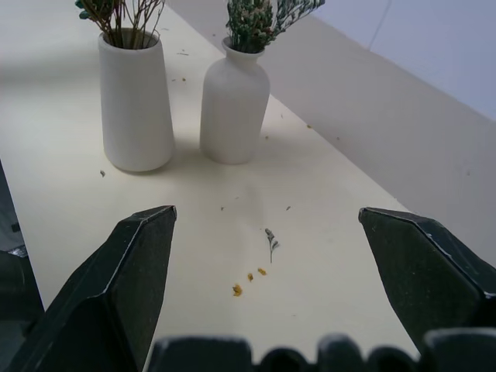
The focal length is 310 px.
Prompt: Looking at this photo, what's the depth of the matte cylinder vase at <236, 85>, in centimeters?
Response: Roughly 31.6cm from the viewpoint.

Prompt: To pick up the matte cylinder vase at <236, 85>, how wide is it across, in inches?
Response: Something like 2.9in.

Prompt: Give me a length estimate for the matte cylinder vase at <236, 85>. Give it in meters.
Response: Somewhere around 0.130m.

